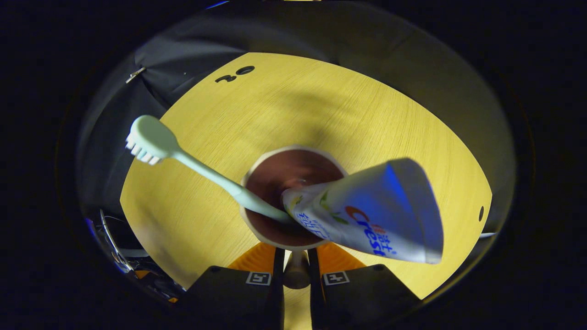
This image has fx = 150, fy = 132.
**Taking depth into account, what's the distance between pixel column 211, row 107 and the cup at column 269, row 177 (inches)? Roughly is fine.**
11 inches

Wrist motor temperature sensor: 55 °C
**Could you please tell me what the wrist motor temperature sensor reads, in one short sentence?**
The wrist motor temperature sensor reads 55 °C.

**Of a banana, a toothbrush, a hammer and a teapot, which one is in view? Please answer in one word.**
Toothbrush

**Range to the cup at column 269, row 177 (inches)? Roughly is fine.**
5 inches

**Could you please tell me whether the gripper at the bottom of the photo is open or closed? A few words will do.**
It looks partly open.

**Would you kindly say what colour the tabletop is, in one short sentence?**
The tabletop is a pale yellowish tan.

